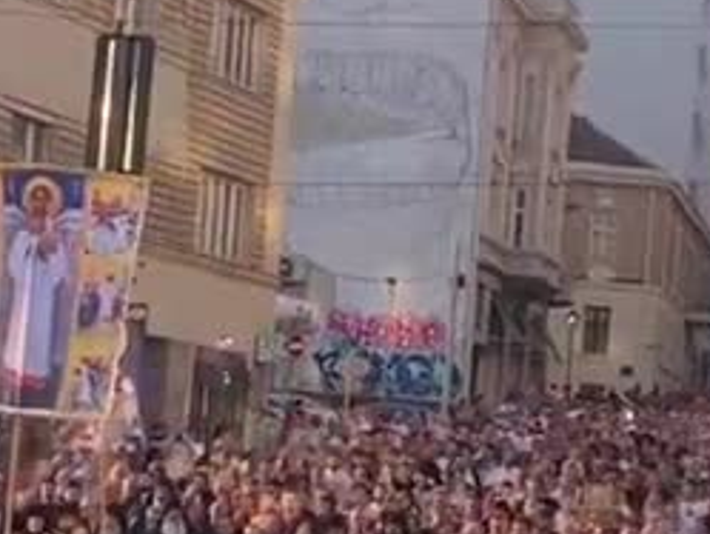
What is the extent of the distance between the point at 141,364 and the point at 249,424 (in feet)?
16.6

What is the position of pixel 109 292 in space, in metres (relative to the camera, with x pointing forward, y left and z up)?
(19.47, 1.63, -0.17)

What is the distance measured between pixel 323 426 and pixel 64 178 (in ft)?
88.9

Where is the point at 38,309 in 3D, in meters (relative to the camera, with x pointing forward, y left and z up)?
(19.30, 2.09, -0.28)

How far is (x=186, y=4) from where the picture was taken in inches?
1855

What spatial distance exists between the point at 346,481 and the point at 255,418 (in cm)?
2107

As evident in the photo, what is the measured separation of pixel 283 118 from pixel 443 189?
817 inches

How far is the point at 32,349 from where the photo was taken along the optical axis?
63.0 feet

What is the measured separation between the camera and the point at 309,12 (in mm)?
73606

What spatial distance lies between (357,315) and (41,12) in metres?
30.9

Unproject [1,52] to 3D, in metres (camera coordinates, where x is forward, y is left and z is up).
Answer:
(39.85, 4.81, 2.91)

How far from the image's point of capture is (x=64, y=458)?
30.4 m

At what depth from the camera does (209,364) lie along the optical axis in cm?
4960

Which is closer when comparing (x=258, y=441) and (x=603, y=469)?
(x=603, y=469)

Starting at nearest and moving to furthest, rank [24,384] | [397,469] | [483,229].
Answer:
[24,384], [397,469], [483,229]

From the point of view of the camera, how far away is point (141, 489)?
27.4 m

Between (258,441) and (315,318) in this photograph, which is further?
(315,318)

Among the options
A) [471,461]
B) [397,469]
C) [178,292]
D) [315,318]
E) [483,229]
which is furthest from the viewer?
[483,229]

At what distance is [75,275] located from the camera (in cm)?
1920

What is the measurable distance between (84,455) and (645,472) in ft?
31.9

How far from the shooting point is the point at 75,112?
43.0 m

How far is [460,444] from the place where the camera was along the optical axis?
1697 inches

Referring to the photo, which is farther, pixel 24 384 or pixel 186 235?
pixel 186 235
